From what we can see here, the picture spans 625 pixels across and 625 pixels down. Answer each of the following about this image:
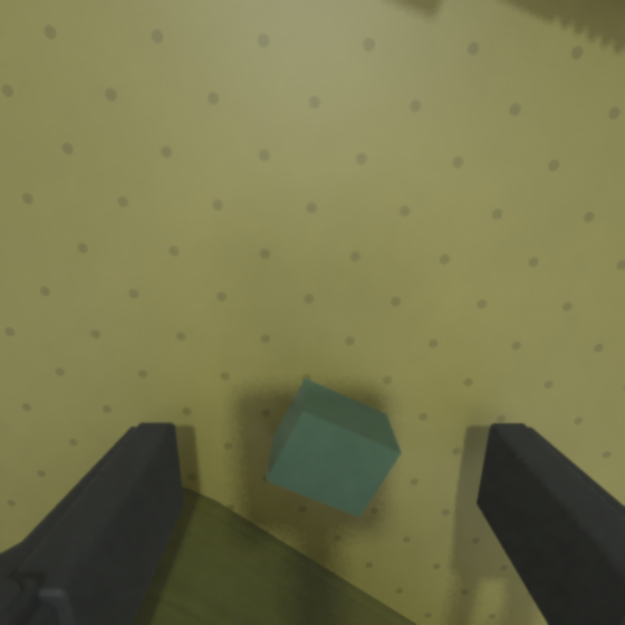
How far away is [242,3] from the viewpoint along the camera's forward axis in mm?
69

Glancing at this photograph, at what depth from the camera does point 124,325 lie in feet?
0.29

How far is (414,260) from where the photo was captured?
0.08 m

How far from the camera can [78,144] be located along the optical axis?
76 mm

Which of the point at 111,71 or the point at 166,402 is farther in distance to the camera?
the point at 166,402

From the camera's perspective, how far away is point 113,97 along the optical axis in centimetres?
7.4

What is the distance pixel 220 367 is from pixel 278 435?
0.02 meters

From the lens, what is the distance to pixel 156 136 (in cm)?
7.6

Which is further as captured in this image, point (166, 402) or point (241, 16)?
point (166, 402)

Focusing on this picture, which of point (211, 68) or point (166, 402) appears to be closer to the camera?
point (211, 68)

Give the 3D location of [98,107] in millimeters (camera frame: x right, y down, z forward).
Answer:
(-47, -45, 74)

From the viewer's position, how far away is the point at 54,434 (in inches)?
3.79

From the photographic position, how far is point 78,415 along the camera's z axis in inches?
3.73

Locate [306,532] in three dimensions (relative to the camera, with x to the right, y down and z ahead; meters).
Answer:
(-0.002, 0.069, 0.106)

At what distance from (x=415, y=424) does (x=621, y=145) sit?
0.08 m

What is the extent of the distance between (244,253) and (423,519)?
0.10 meters

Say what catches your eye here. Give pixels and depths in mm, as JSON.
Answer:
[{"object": "block", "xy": [333, 449], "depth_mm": 79}]

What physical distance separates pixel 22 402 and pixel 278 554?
0.09 metres
